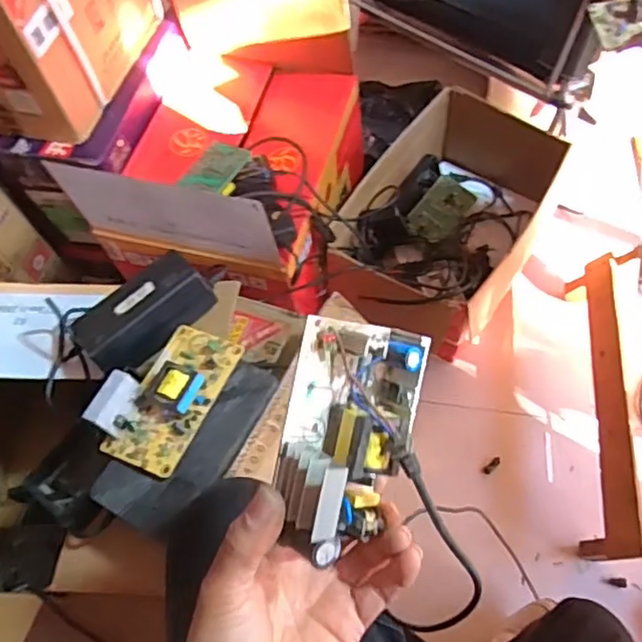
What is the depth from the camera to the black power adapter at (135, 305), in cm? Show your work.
Edges: (89, 360), (199, 272)
Actual size across the view ≈ 16.4 cm
Apparent size = √((199 − 89)² + (360 − 272)²) = 141 px
Focal length ≈ 620 px
Depth = focal length × actual size / apparent size = 620 × 16.4 / 141 = 72.1 cm
